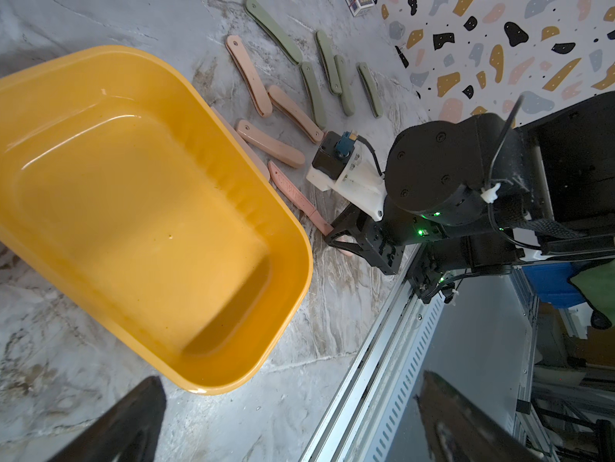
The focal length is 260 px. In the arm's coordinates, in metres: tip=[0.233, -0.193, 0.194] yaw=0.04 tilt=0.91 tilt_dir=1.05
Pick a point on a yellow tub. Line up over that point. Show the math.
Yellow tub: pixel (87, 154)
Where the gripper would land: (183, 343)
Offset right in the image ≈ -0.093 m
Offset up in the image ≈ 0.146 m
Image right, in the arm's axes = (cos(yaw), sin(yaw)) = (cos(0.04), sin(0.04)) = (0.999, 0.040)
Image up, in the arm's axes = (-sin(yaw), cos(yaw)) = (-0.040, 0.999)
Move = offset right × image right + offset up × image up = -0.093 × (0.999, 0.040) + 0.146 × (-0.040, 0.999) = (-0.099, 0.142) m
Target = tip + move = (0.233, -0.193) + (-0.099, 0.142) = (0.134, -0.051) m
Distance to move = √((-0.099)² + 0.142²) = 0.173 m
Lined up to begin with (within 0.02 m)? 0.173 ≥ 0.02, so no
